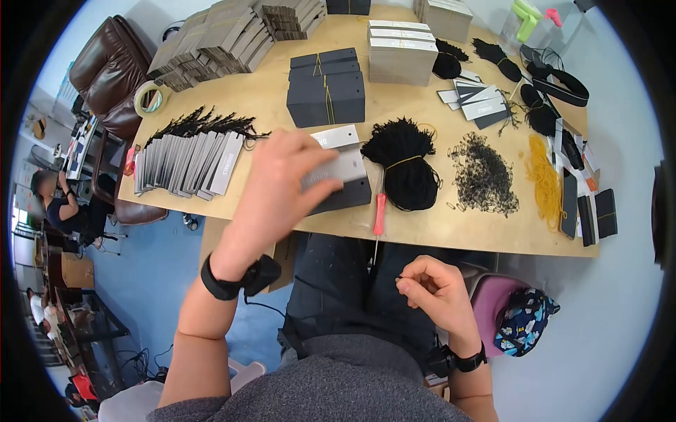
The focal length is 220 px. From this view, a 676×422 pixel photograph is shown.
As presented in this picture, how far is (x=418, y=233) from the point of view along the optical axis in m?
0.32

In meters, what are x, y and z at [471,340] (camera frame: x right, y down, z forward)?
(0.180, 0.170, 0.219)

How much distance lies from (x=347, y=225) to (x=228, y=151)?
0.27 meters

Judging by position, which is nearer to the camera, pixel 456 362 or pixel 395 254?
pixel 456 362

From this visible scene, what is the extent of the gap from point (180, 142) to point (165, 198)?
0.13 meters

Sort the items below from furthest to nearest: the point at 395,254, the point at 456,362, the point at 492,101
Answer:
the point at 395,254 → the point at 492,101 → the point at 456,362

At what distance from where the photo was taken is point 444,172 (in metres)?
0.34

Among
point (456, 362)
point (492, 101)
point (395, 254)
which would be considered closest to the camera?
point (456, 362)

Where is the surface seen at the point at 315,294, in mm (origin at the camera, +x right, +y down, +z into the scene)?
(-54, 175, 461)

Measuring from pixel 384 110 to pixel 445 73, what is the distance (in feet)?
0.67

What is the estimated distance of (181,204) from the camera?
1.223 feet

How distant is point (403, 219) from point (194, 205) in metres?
0.40

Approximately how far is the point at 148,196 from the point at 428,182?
0.62 metres

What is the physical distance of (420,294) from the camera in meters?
0.23

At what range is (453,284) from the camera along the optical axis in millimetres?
220

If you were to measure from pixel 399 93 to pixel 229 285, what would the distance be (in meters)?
0.44

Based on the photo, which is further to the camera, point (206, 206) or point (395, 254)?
point (395, 254)

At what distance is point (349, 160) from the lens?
246mm

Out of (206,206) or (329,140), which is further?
(206,206)

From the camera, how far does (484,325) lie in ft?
1.70

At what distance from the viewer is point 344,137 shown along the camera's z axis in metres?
0.28

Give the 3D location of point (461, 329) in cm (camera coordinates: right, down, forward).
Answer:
(15.3, 14.2, 21.4)

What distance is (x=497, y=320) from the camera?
0.49 m
